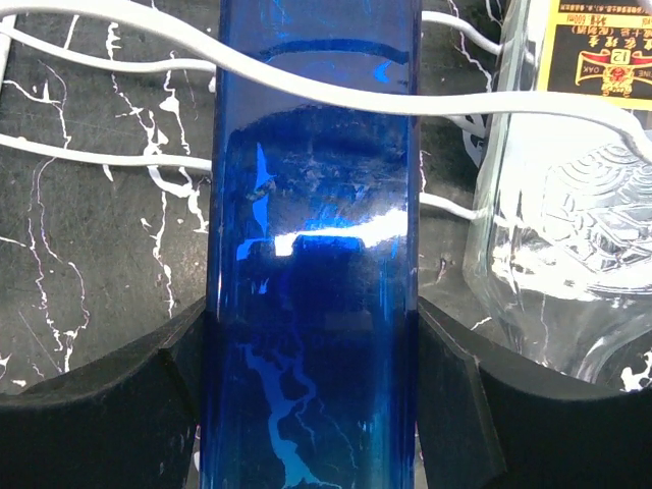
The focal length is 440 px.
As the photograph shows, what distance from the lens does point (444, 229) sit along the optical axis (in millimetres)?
205

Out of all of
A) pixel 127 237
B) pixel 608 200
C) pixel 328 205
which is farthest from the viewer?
pixel 127 237

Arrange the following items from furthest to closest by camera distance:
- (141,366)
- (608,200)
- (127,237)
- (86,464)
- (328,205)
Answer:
(127,237) → (608,200) → (328,205) → (141,366) → (86,464)

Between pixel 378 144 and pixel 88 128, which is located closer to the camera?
pixel 378 144

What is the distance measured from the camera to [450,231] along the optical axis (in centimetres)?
20.5

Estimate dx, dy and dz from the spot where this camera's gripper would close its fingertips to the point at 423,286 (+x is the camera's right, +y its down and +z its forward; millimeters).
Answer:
(48, -1, 52)

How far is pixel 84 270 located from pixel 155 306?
1.30 inches

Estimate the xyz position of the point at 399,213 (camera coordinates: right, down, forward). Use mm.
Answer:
(20, -8, 118)

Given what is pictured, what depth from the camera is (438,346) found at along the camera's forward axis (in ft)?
0.349

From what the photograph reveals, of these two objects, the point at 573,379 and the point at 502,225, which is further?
the point at 502,225

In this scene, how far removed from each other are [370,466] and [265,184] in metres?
0.078

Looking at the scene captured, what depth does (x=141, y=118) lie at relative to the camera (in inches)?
7.51

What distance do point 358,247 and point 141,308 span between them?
11.2 cm

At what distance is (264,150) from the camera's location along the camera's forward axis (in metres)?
0.118

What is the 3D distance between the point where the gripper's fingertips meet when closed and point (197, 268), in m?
0.065

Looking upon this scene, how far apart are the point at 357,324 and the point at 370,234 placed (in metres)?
0.024

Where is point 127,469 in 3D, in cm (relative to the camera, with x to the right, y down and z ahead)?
(-3.4, 3.9, 7.5)

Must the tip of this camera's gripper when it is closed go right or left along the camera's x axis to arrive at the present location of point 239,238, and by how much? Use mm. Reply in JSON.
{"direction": "left", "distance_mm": 18}

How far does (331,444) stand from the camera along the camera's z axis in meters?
0.112

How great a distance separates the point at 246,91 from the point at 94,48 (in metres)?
0.115

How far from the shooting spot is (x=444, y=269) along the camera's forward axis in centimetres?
20.3

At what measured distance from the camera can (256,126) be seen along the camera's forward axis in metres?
0.119

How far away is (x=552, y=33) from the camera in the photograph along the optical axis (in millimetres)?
142

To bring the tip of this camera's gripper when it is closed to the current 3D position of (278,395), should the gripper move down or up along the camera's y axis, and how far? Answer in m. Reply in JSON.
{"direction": "down", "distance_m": 0.018}

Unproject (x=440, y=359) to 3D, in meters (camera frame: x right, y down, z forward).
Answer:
(0.027, 0.027, 0.104)

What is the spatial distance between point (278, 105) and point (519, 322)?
0.108 metres

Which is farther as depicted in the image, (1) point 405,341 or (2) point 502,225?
(2) point 502,225
